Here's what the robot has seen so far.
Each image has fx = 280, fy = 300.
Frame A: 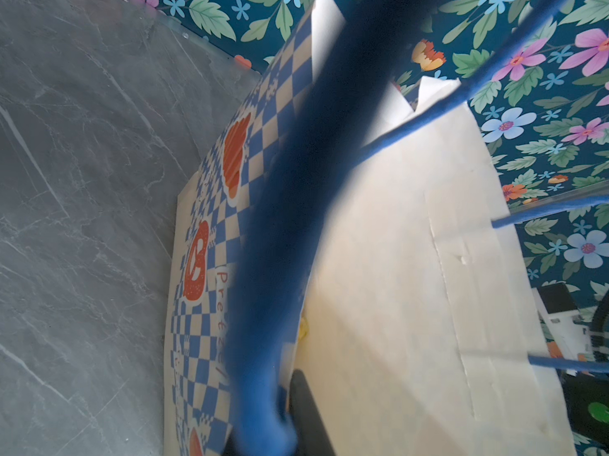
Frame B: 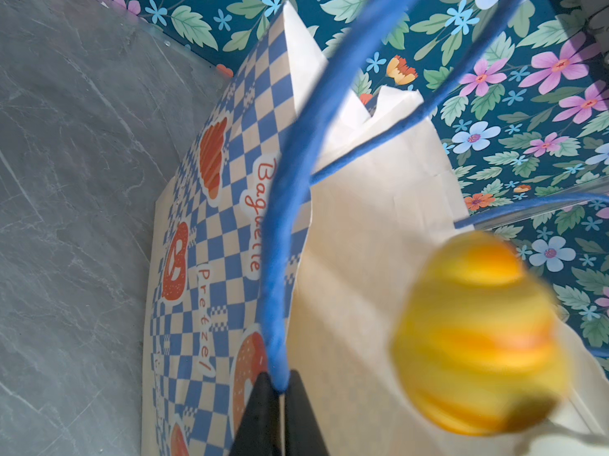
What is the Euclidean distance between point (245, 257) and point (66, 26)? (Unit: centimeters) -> 44.2
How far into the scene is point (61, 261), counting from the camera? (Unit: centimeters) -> 26.6
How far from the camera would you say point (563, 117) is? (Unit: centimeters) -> 58.8
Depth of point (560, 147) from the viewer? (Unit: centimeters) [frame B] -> 65.8
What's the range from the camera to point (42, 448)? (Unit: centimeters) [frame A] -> 21.7
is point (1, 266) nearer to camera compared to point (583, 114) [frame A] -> Yes.
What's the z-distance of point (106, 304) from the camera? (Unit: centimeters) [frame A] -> 27.0
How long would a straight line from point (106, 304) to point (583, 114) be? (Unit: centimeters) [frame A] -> 83.9
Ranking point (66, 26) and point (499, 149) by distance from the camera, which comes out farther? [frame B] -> point (499, 149)
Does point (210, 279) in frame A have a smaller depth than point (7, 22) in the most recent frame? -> Yes.
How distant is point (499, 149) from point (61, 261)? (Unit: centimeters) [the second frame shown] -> 82.5
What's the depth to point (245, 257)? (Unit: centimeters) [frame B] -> 11.5
